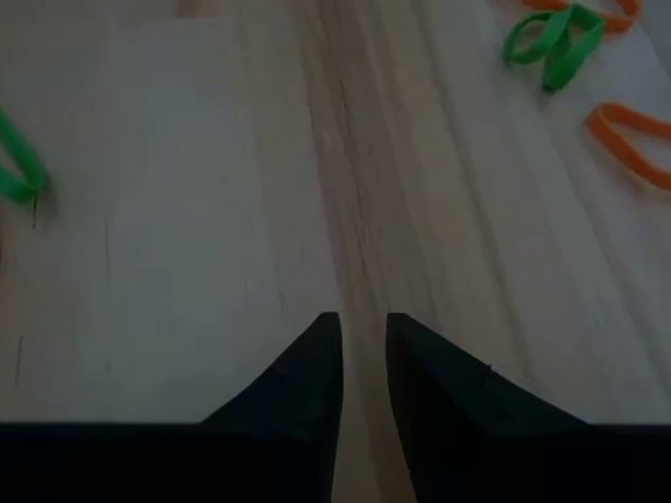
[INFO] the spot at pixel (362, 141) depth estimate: 158 mm
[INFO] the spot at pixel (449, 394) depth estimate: 67 mm
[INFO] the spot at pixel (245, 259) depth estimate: 140 mm
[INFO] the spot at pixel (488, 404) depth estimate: 64 mm
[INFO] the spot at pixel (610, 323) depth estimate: 140 mm
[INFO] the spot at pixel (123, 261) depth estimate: 137 mm
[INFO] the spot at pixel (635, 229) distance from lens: 152 mm
